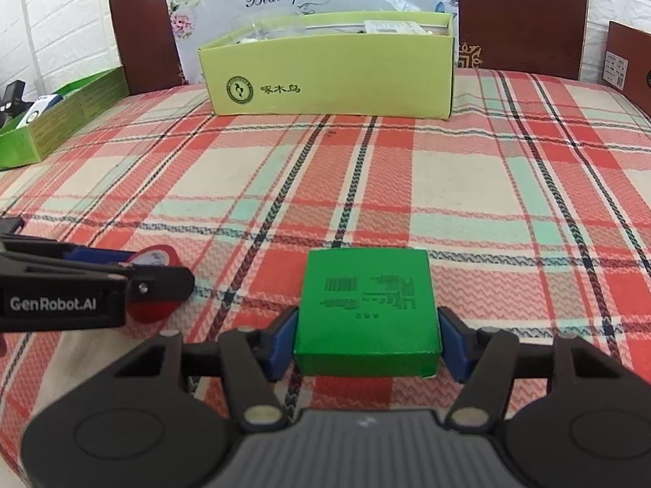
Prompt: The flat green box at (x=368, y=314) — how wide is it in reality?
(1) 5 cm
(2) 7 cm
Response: (1)

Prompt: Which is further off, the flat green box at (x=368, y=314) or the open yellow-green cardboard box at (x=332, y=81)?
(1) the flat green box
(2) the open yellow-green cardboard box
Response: (2)

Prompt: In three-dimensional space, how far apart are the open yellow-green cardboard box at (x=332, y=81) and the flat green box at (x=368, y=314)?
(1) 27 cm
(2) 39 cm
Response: (1)

